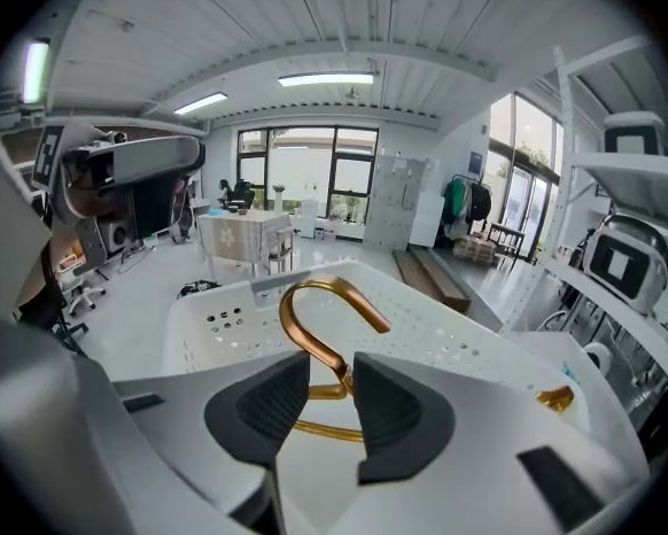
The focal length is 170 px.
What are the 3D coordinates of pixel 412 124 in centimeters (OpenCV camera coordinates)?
(143.7, -261.1, 245.1)

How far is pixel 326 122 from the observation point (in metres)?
2.921

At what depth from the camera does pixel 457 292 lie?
5.616 feet

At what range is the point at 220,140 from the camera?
319.3 cm

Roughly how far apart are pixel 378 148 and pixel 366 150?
336 millimetres

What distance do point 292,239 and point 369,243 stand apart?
1.863m

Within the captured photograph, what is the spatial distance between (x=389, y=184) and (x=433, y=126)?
4.744 feet

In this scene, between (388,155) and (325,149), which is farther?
(325,149)

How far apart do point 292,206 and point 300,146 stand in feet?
4.468

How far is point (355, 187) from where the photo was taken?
3.462 meters

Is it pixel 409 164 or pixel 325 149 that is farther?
pixel 325 149

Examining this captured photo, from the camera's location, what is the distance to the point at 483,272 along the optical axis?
1994 millimetres

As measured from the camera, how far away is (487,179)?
2.487m

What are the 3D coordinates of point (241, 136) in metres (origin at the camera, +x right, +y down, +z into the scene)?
(-2.270, -3.201, 3.319)

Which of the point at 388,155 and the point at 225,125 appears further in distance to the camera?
the point at 225,125

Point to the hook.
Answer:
(292,316)

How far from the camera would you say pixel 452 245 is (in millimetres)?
2830

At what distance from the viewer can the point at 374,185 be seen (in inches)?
113.19
